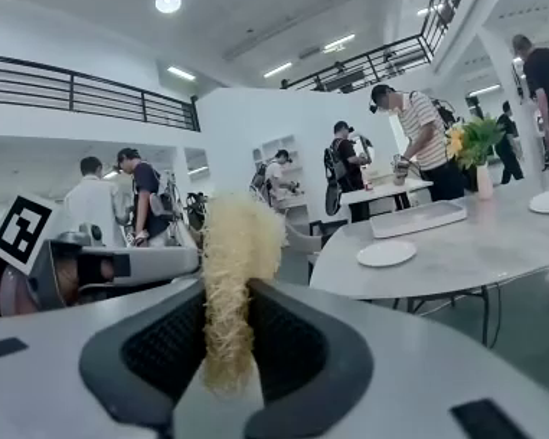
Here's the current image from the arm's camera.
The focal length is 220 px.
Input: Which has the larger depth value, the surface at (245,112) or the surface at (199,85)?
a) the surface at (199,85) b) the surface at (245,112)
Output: a
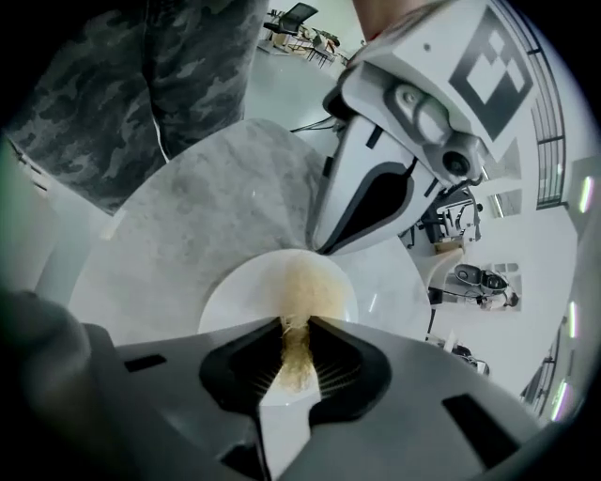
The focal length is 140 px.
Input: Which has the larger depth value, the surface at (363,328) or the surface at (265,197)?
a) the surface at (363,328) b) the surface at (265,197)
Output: b
